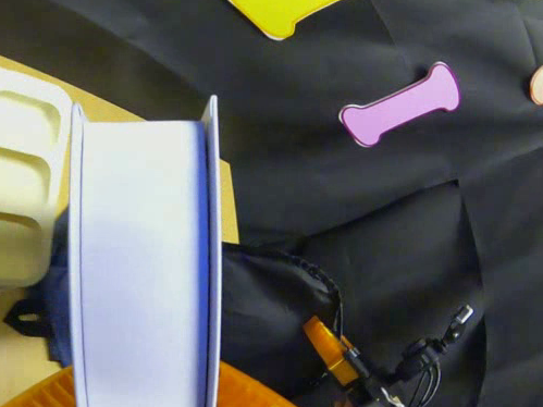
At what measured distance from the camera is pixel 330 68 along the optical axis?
0.549 m

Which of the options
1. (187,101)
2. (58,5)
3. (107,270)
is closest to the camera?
(107,270)

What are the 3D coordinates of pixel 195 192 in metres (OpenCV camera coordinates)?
(-0.021, -0.004, 0.094)

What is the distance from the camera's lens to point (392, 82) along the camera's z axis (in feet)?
1.915

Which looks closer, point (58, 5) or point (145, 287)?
point (145, 287)

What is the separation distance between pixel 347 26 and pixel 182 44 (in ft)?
0.884

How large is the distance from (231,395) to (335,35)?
56.0 centimetres

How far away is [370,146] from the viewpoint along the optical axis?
2.555 feet

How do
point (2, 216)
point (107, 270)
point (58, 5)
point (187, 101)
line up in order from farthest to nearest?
point (187, 101), point (58, 5), point (2, 216), point (107, 270)

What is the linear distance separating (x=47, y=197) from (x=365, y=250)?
30.07 inches

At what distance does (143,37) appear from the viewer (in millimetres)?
449

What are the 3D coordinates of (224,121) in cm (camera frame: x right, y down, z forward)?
(-8.6, -18.6, 67.2)

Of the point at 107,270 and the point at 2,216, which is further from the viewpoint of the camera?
the point at 2,216

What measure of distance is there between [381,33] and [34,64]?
1.931 ft

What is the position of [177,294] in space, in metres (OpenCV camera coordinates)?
(-0.024, 0.028, 0.087)

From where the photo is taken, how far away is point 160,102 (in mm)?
600

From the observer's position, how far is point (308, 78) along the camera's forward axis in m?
0.572

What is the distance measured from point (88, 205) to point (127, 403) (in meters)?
0.067

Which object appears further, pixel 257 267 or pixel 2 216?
pixel 257 267

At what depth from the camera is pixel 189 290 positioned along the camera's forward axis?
89 millimetres

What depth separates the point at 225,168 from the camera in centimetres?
88.8

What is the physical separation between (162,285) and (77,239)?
0.027 metres

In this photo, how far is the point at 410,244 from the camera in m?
0.844
